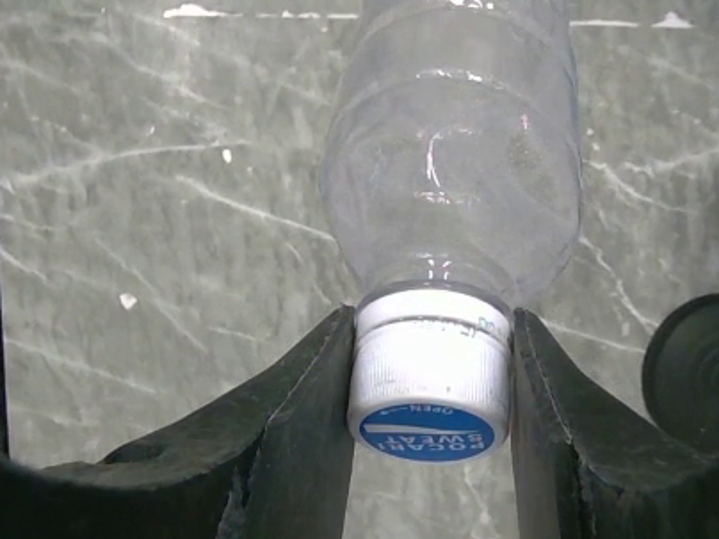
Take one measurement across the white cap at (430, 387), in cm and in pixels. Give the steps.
Real size ≈ 3.3 cm
Opposite edges: (424, 461), (440, 289)
Size in pixels = √((440 − 424)² + (461 − 289)²) = 173 px
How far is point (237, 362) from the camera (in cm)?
43.3
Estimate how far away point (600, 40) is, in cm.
44.9
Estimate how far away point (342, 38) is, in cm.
42.8
